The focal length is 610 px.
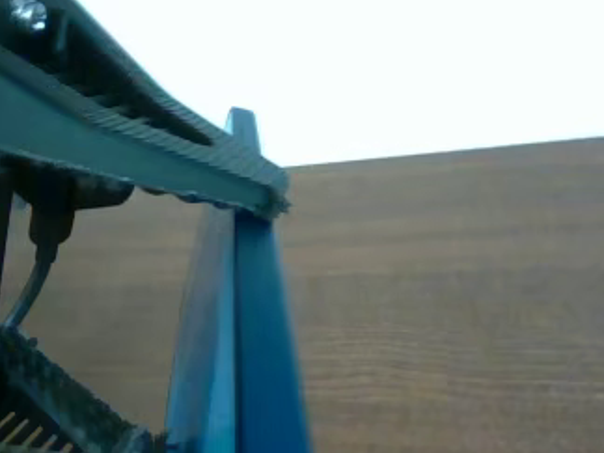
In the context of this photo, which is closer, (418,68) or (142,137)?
(142,137)

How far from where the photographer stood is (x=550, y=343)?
0.369 meters

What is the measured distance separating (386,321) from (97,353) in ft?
0.656

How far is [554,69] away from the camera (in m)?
0.483

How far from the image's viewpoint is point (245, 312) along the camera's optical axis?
89mm

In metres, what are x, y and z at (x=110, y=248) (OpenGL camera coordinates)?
(-0.167, -0.020, -0.511)

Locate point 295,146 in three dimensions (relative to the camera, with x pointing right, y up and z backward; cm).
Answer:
(-0.8, 7.0, -54.2)

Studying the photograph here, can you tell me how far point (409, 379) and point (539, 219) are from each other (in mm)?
171

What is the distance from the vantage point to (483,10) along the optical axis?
18.03 inches

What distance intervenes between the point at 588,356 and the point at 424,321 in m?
0.089

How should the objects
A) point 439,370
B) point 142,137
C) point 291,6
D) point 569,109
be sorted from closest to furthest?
point 142,137 < point 439,370 < point 291,6 < point 569,109

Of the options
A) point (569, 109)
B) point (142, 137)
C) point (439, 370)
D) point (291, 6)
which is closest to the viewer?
point (142, 137)

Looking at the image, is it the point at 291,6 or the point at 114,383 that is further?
the point at 291,6

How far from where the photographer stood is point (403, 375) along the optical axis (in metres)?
0.363

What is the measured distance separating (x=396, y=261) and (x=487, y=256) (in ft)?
0.195

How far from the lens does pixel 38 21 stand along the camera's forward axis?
0.389ft

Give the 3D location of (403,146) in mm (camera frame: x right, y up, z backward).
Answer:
(83, 68, -535)

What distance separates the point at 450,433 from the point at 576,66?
297 millimetres

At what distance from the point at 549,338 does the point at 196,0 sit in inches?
13.32

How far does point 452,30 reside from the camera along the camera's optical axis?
46.9 cm

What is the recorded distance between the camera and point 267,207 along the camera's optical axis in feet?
0.348

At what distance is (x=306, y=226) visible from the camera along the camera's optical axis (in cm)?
49.3

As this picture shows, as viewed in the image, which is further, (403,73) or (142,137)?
(403,73)
